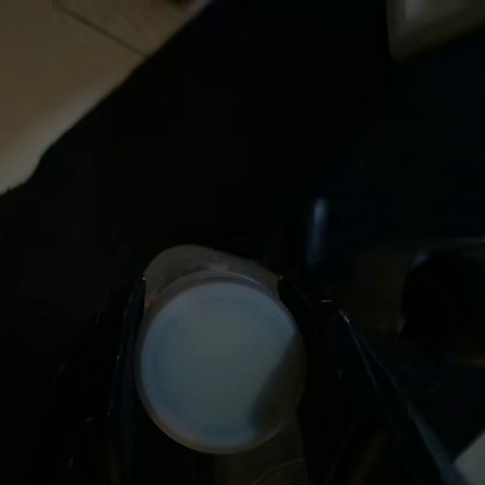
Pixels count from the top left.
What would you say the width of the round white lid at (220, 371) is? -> 3.5 centimetres.
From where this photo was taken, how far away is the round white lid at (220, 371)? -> 8.6 centimetres.
